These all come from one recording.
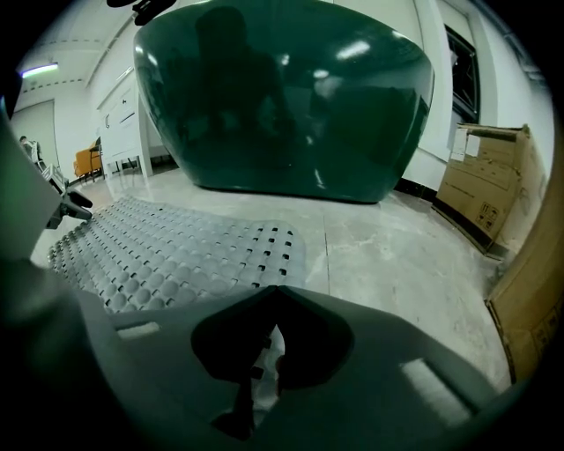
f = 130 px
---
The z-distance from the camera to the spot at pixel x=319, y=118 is 0.238 metres.
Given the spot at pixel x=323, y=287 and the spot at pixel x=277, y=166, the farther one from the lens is the spot at pixel x=277, y=166.
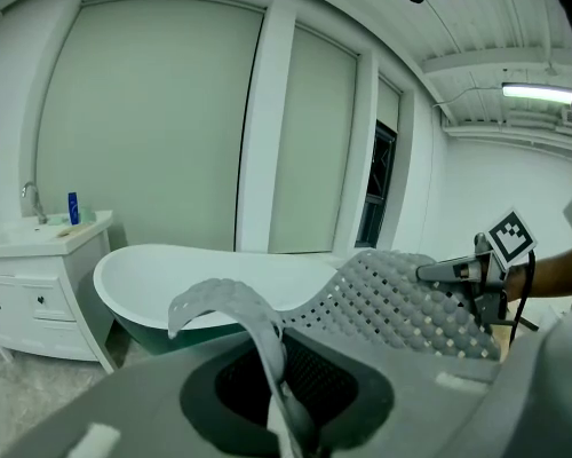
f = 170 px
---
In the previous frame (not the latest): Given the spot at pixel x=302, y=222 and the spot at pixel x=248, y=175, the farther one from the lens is the spot at pixel x=248, y=175.
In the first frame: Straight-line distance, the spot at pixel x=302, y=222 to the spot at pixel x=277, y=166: 0.164 metres.
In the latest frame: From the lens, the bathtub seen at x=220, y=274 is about 0.892 metres away.
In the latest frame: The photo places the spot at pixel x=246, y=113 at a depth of 1.005 metres.
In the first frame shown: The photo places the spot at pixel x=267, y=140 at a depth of 0.284 metres.
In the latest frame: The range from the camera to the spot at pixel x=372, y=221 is 1.929 metres.
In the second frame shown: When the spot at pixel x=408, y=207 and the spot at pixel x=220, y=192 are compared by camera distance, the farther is the spot at pixel x=408, y=207.
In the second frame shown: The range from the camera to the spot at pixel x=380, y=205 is 1.837 metres.
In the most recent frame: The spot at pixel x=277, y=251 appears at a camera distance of 1.347 metres.
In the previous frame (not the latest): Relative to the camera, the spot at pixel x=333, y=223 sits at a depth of 0.303 metres.
